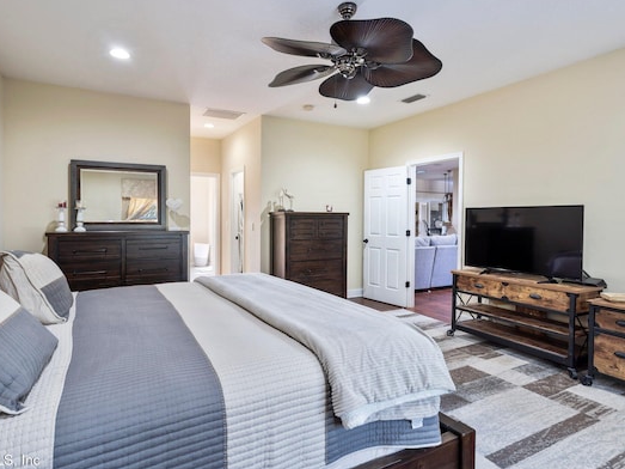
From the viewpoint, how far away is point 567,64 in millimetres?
3504

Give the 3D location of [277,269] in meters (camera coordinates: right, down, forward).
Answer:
(-0.50, 0.49, 5.08)

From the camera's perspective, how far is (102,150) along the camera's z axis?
405 centimetres

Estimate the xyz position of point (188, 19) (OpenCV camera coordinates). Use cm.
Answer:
(-92, -157, 258)

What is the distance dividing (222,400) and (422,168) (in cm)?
836

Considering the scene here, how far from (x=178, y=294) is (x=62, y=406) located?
1.46 m

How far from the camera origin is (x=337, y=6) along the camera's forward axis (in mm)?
2458

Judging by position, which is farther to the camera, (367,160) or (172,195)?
(367,160)

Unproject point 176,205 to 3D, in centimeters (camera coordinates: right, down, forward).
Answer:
(-171, -37, 444)

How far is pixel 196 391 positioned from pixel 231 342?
1.20 ft

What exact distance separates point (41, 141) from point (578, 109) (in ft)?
17.7

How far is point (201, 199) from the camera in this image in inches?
340

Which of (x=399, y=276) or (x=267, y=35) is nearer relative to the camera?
(x=267, y=35)

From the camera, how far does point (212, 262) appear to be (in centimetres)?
795

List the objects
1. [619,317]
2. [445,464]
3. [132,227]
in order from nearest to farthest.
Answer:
[445,464] < [619,317] < [132,227]

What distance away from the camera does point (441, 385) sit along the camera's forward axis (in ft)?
4.83

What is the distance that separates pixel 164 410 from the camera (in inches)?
41.2

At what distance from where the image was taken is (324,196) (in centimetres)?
568

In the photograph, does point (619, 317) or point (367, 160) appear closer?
point (619, 317)

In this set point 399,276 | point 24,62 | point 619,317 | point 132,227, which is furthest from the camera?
point 399,276

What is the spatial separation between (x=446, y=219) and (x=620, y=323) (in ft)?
27.9

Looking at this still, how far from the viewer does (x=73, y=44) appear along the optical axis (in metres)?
2.91

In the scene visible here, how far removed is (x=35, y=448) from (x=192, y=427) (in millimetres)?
390
